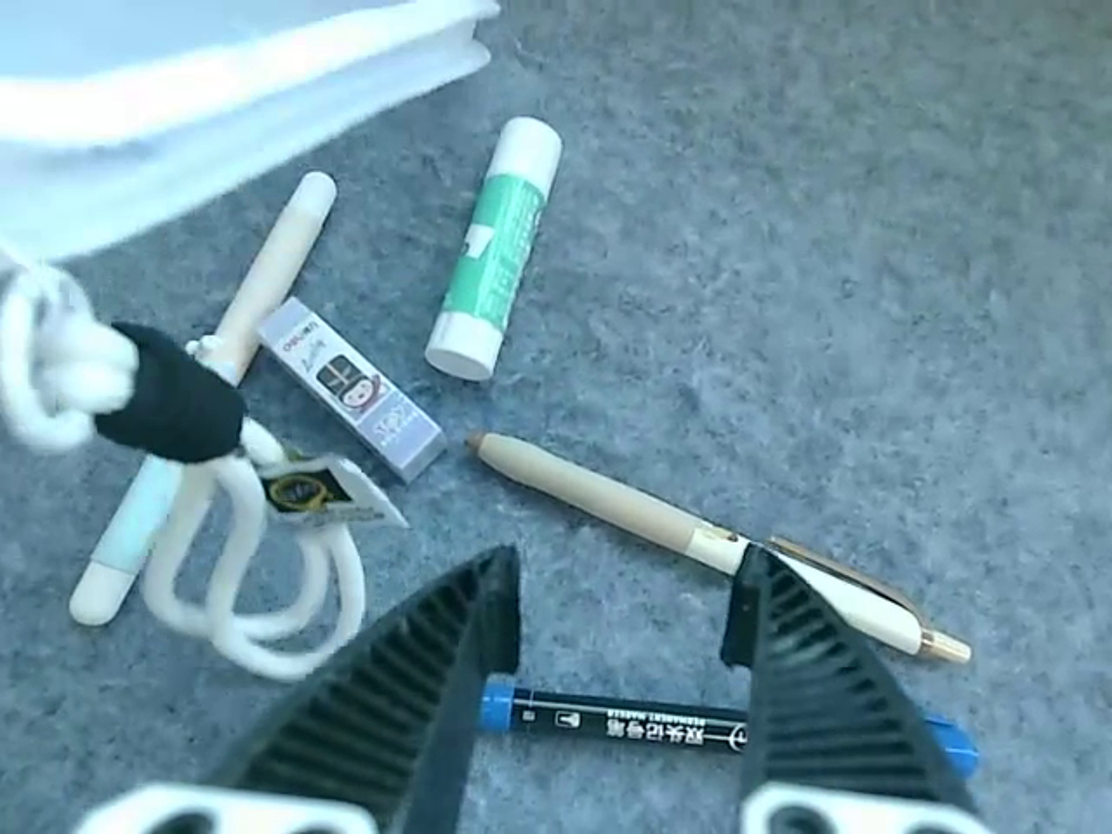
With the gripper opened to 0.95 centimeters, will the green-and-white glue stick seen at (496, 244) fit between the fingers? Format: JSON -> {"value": false}
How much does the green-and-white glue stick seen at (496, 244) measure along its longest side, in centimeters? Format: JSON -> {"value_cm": 8.5}
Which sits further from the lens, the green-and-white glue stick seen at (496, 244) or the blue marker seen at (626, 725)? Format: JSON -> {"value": "green-and-white glue stick"}
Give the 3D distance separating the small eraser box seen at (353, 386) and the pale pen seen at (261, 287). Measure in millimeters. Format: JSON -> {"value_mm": 45}
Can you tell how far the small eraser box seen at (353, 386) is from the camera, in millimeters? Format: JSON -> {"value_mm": 215}
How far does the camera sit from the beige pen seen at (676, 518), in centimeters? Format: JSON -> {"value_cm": 21.1}
